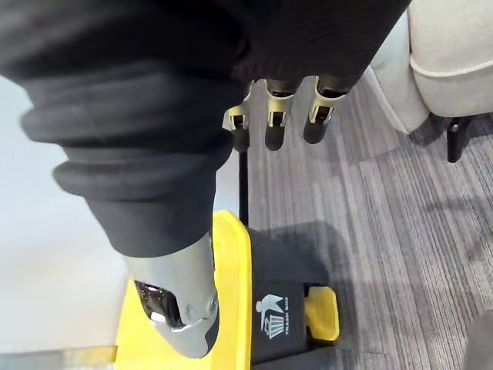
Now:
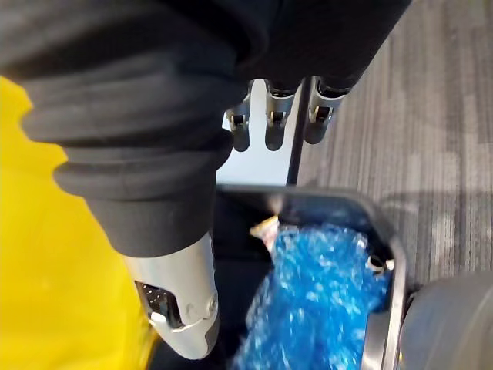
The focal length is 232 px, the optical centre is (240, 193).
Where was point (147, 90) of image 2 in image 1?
on the gripper
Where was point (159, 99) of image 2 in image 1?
on the gripper
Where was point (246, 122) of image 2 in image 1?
on the gripper
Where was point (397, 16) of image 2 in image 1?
on the gripper
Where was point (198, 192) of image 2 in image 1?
on the gripper
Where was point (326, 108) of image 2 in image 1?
on the gripper
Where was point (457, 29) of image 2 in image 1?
hidden
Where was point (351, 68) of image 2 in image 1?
on the gripper
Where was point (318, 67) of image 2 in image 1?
on the gripper
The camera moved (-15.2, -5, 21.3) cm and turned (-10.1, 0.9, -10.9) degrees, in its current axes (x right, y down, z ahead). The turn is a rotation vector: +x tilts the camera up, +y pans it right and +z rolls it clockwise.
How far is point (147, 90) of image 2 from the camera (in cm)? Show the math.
Same point in image 1: it moves with the camera, so can't triangulate
Depth ≈ 4.3 cm
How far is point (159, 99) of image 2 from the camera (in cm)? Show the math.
Same point in image 1: it moves with the camera, so can't triangulate
Depth ≈ 4.4 cm
